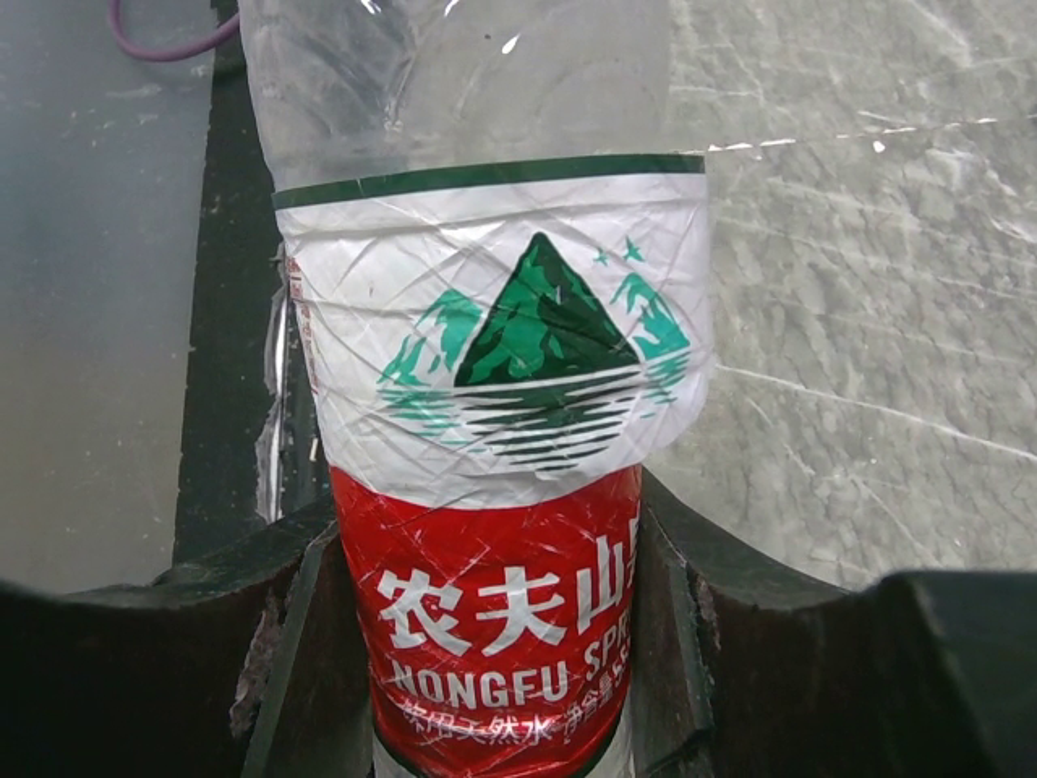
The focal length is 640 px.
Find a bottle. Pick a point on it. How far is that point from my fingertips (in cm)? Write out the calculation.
Where the fingertips would meet: pixel (507, 465), depth ~ 14.9 cm
Bottle: pixel (495, 234), depth ~ 6.7 cm
Ahead = object depth - fingertip depth = 6.7 - 14.9 = -8.2 cm
Right of the fingertips ~ 0.2 cm
Down from the fingertips ~ -3.4 cm
Total distance = sqrt(ahead**2 + right**2 + down**2) = sqrt((-8.2)**2 + 0.2**2 + (-3.4)**2) = 8.9 cm
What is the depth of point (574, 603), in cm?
8.4
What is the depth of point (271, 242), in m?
0.350
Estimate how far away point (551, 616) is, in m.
0.083
